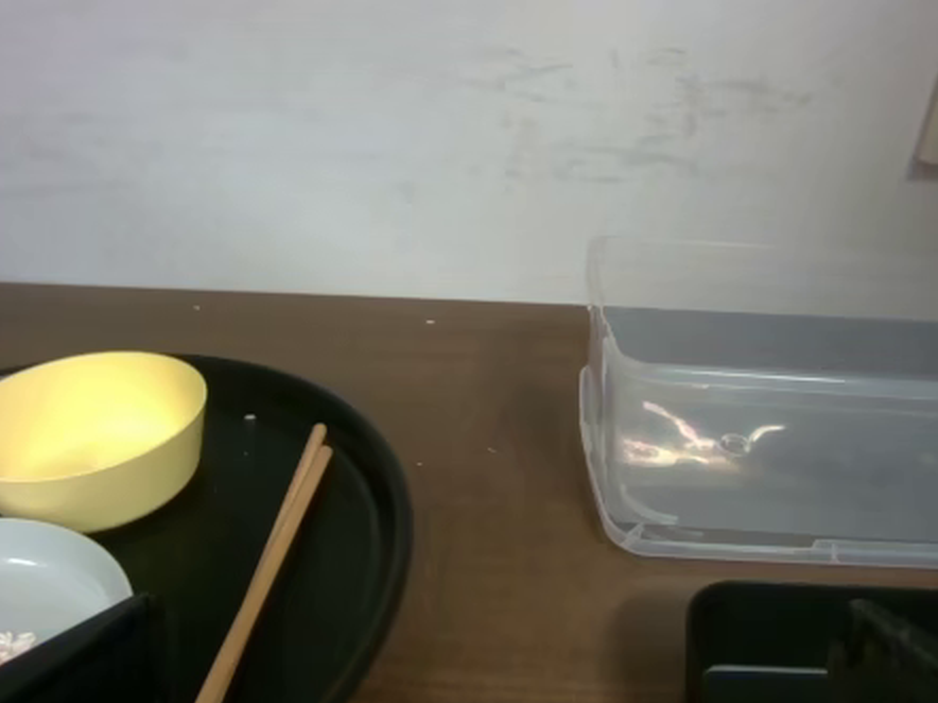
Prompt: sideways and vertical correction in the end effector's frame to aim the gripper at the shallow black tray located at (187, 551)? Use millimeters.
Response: To line the gripper up with the shallow black tray located at (187, 551) in its own frame, it should move 153mm left and 144mm down.

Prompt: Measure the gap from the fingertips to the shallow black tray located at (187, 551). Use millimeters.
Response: The shallow black tray located at (187, 551) sits 288mm from the gripper's fingertips.

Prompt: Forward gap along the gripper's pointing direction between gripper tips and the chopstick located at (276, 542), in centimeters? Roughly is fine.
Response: The along-axis distance from the fingertips to the chopstick located at (276, 542) works out to 19cm.

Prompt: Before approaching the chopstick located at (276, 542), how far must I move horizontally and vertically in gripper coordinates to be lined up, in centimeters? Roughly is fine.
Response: To center the chopstick located at (276, 542) on the tool axis, the gripper moves 10cm left and 13cm down.

